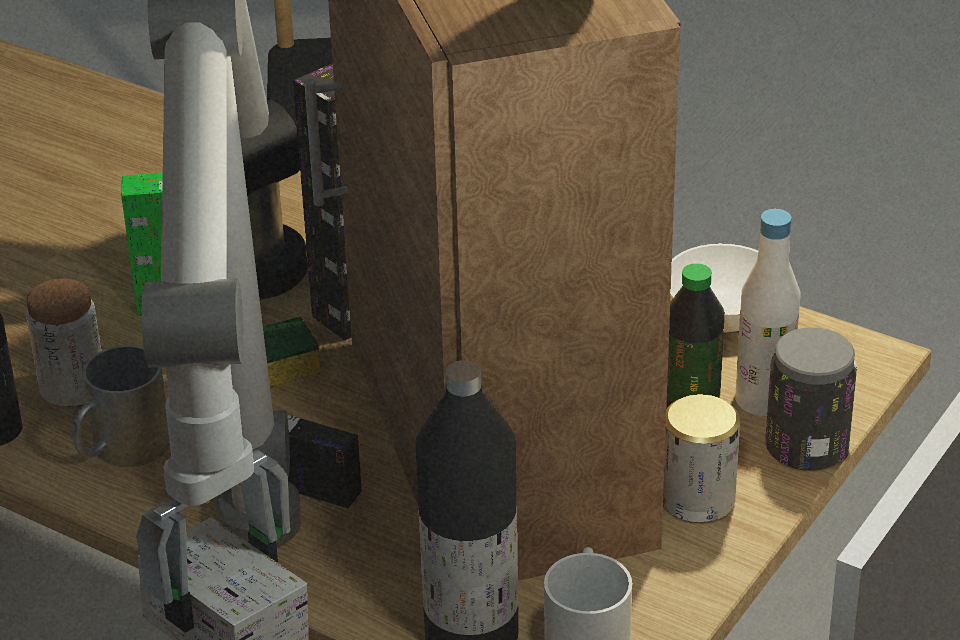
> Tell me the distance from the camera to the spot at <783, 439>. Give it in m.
approx. 2.28 meters
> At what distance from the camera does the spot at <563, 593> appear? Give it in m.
approx. 2.08 meters
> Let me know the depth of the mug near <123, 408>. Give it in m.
approx. 2.28 meters
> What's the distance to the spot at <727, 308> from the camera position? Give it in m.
approx. 2.51 meters
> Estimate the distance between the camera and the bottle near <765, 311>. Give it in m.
approx. 2.29 meters
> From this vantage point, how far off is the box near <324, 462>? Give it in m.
approx. 2.24 meters
